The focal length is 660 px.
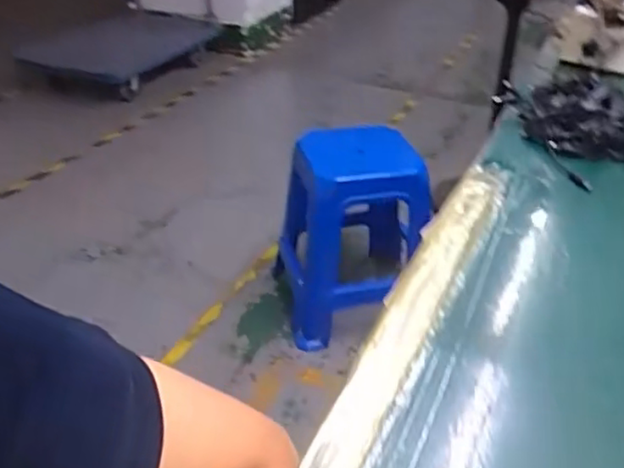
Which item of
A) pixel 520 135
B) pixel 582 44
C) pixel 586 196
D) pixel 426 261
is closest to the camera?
pixel 426 261

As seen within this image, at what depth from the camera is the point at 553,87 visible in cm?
90.9

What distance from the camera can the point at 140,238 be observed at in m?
2.10

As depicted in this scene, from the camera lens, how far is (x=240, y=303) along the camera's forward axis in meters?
1.87

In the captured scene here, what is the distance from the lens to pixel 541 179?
76.2cm

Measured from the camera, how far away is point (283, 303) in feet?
5.93

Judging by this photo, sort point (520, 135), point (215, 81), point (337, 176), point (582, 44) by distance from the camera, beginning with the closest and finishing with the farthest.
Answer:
1. point (520, 135)
2. point (582, 44)
3. point (337, 176)
4. point (215, 81)

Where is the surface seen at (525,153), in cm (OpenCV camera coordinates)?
(26.2, -9.8, 80.2)

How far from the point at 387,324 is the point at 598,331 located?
0.19m

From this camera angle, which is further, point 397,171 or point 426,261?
point 397,171

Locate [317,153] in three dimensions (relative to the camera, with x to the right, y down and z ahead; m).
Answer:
(0.013, -0.186, 1.522)

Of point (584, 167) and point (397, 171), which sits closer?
point (584, 167)

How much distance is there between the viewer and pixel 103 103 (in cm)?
270.2

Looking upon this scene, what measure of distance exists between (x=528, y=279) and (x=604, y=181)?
0.24 metres

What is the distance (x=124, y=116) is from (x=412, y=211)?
1.48 m

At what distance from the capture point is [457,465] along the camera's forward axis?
43.2 centimetres

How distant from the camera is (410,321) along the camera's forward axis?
1.745 ft

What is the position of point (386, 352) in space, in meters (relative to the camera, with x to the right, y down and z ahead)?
(0.057, 0.091, 0.508)

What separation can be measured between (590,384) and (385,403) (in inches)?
6.80

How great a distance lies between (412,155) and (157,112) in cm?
145.6

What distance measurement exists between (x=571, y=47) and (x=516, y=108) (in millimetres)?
287

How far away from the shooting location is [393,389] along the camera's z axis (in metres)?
0.48
